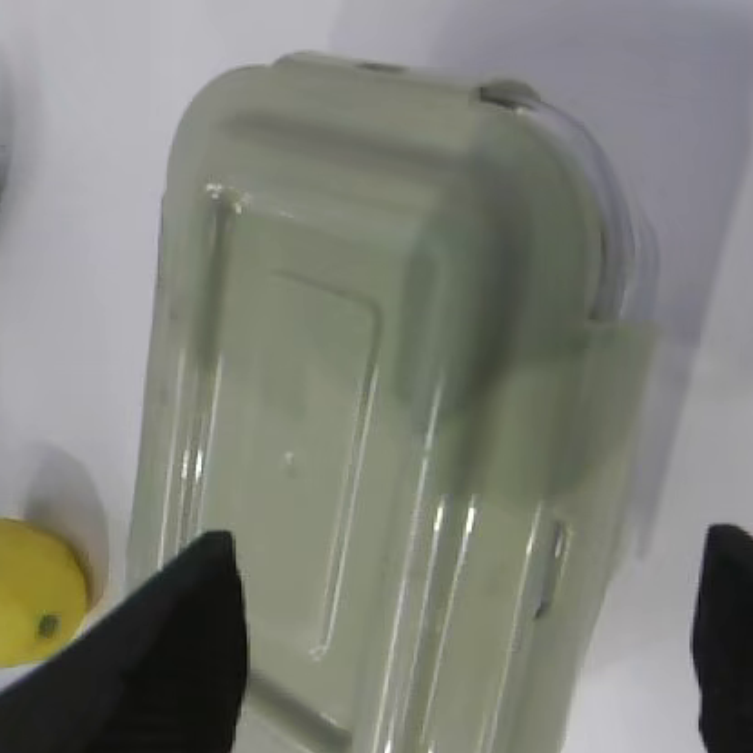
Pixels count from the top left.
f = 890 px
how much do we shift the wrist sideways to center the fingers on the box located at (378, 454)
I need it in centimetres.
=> left 1.4 centimeters
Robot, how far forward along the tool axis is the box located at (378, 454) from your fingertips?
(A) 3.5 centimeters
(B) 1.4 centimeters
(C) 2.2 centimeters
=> A
